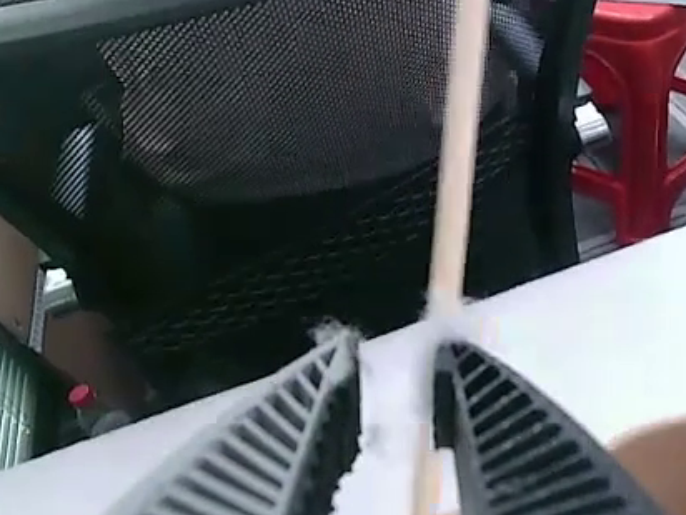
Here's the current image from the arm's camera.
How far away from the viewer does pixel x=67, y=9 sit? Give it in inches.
16 inches
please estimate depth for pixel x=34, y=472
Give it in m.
0.42 meters
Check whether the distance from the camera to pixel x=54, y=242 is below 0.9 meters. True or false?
true
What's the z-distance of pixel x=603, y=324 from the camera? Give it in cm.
39 centimeters
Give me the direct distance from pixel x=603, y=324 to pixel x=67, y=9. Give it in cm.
33 centimeters
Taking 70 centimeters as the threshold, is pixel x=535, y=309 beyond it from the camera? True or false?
false
